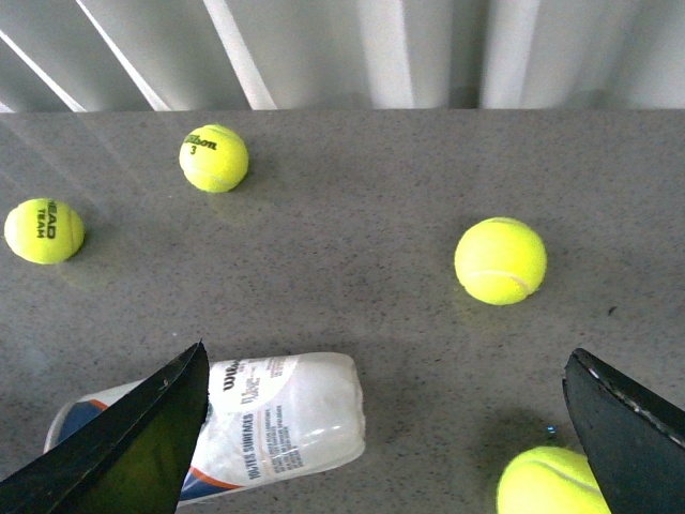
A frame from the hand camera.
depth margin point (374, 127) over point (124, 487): 420 millimetres.
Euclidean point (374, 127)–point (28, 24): 426 millimetres.
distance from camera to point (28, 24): 500 millimetres.
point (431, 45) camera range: 424 millimetres.
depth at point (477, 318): 348 millimetres.
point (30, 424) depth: 375 millimetres.
